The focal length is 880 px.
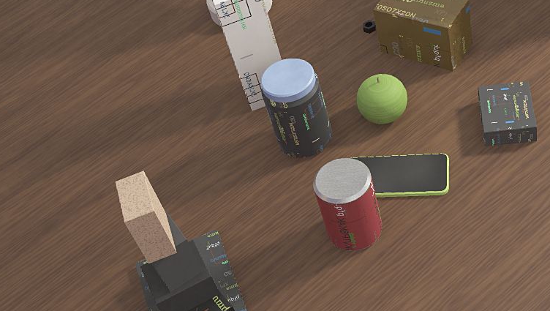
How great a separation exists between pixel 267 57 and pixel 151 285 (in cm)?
39.9

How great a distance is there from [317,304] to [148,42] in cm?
64.5

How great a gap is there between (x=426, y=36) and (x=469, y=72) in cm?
8.7

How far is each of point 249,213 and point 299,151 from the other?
0.116m

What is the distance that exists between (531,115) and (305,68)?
317 millimetres

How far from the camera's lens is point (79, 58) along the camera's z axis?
1.567 m

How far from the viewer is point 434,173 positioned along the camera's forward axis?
1201 mm

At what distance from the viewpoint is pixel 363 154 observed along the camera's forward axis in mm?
1265

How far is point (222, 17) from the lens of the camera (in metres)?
1.238

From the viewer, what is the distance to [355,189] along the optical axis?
1083 mm

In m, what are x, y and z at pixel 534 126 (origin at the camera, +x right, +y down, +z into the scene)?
(0.352, -0.040, 1.188)

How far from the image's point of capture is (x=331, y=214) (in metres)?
1.102

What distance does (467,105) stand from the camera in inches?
50.46

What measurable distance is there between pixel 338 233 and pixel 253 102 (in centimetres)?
31.8

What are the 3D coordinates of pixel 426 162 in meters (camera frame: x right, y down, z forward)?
(0.211, 0.009, 1.218)

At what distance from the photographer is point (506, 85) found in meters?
1.248

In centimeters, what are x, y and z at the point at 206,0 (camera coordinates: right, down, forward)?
(-12.4, -28.1, 159.4)

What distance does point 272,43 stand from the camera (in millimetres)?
1294
